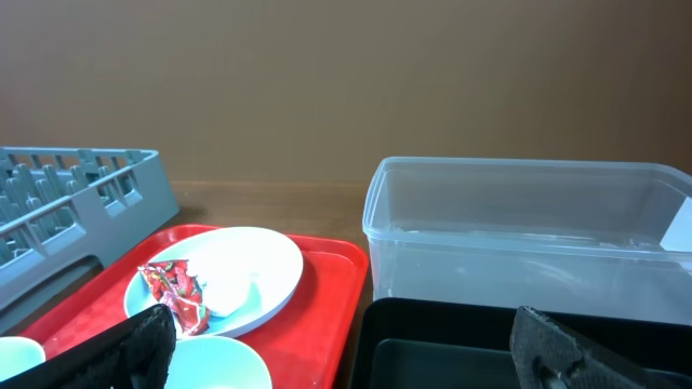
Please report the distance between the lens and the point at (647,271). 9.9 inches
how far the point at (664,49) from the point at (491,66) 8.8 inches
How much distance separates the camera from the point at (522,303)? 11.6 inches
